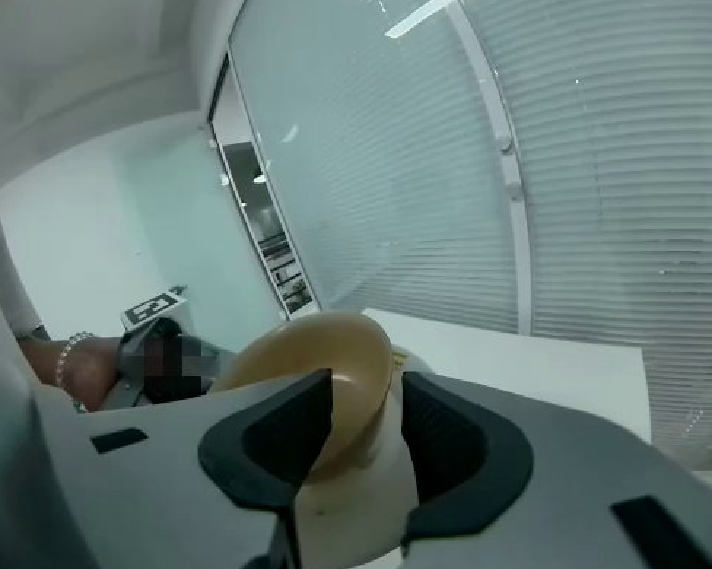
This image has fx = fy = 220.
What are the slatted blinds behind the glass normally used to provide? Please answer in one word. Privacy
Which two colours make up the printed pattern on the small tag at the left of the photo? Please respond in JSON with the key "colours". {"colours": ["black", "white"]}
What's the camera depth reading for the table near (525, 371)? 0.359 metres.
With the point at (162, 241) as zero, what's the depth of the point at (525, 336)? -0.998 metres.
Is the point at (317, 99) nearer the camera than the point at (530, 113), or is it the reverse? The point at (530, 113).
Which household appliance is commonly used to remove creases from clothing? An iron
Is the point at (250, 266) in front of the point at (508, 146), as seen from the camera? No.
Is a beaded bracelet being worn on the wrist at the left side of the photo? Yes, it is.
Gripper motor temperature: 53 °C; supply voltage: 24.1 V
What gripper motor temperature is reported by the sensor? 53 °C
